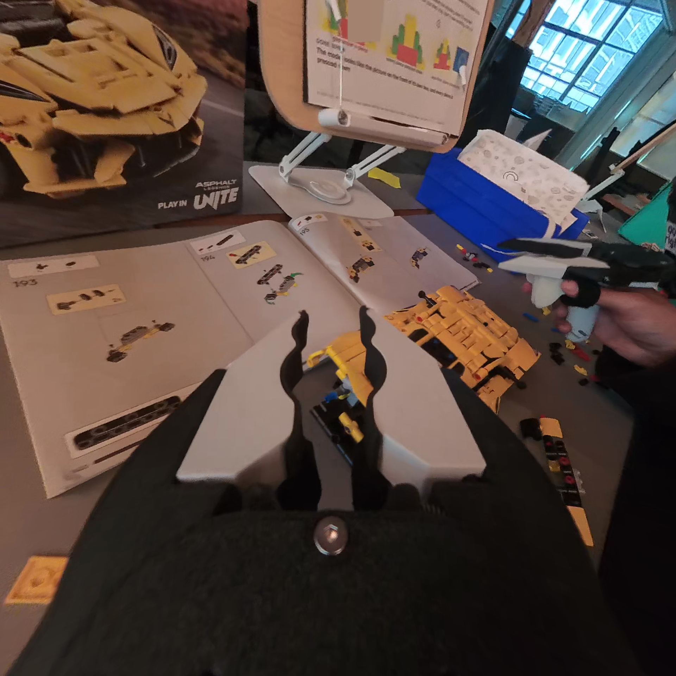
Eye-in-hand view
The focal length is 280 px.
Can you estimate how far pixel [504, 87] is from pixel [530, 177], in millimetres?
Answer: Approx. 1031 millimetres
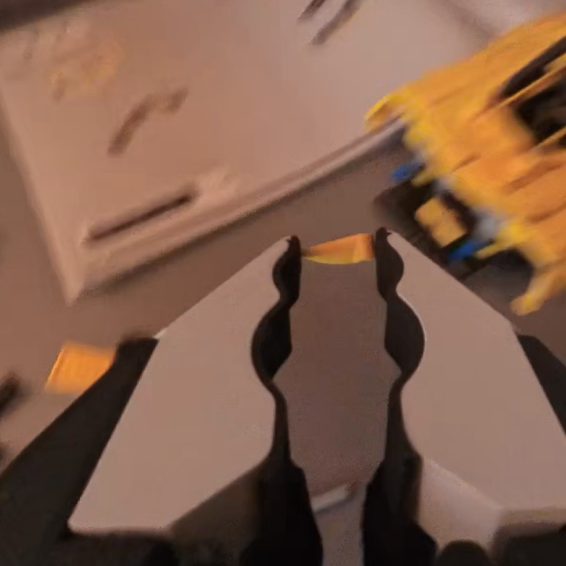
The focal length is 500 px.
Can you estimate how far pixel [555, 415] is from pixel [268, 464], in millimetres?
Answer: Approx. 45 millimetres
